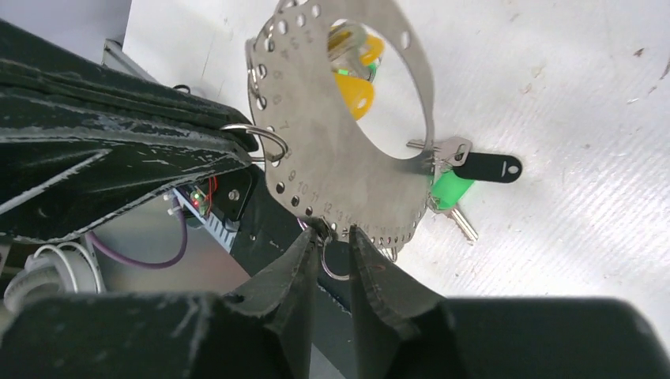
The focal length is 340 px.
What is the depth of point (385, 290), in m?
0.079
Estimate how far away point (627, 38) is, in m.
0.208
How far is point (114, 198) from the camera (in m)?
0.108
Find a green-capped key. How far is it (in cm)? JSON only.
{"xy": [450, 189], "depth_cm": 26.9}
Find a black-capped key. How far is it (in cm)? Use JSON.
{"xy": [490, 167], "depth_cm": 25.4}
